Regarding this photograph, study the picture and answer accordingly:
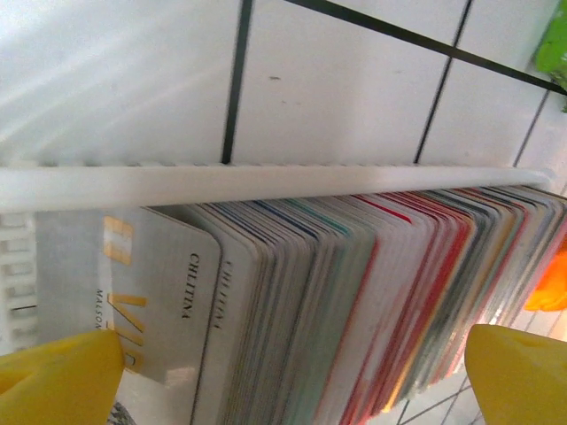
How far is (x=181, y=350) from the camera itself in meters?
0.080

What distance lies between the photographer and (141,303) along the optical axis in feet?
0.270

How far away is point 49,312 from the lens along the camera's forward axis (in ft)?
0.340

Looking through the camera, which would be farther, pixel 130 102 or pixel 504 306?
pixel 504 306

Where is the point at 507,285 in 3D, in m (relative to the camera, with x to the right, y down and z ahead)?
(0.095, 0.029, 0.147)

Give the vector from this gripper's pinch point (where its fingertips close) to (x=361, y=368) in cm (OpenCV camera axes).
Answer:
(2.2, 1.3, 1.6)

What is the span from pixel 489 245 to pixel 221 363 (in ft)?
0.324

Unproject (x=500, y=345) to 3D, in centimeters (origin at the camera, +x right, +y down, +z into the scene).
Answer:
(4.8, 2.9, 7.7)

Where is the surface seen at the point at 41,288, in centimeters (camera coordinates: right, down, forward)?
(-7.1, 2.1, 10.1)

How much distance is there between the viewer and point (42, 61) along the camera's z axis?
0.082m

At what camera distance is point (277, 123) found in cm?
12.2

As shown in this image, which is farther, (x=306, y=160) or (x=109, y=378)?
(x=306, y=160)

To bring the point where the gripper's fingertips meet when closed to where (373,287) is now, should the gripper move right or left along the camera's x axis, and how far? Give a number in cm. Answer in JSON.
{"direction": "right", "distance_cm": 2.2}

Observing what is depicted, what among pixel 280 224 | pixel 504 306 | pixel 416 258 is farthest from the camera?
pixel 504 306

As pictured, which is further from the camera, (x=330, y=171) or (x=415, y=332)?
(x=415, y=332)

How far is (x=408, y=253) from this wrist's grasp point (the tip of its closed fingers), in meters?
0.041

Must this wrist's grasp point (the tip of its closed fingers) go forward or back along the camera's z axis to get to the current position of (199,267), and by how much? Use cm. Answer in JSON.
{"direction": "back", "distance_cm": 2.1}

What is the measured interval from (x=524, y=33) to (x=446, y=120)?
5.9 centimetres

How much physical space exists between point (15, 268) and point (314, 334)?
0.084 meters

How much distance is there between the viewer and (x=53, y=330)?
0.342 ft

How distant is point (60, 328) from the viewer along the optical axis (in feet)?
0.337

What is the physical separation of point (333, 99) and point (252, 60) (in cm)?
3.6

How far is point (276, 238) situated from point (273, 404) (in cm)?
4.9

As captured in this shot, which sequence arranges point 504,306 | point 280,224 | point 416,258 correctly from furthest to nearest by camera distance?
1. point 504,306
2. point 416,258
3. point 280,224

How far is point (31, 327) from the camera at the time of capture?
4.12 inches

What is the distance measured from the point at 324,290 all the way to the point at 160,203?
0.042 meters

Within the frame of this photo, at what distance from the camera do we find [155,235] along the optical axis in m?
0.075
